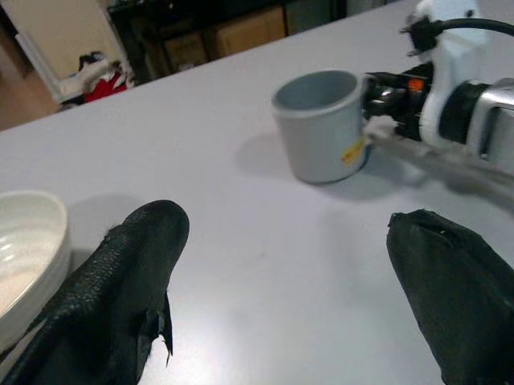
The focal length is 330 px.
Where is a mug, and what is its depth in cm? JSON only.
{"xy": [321, 123], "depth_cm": 25.8}
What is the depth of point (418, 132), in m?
0.274
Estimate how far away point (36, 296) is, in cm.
19.8
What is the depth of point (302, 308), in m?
0.218
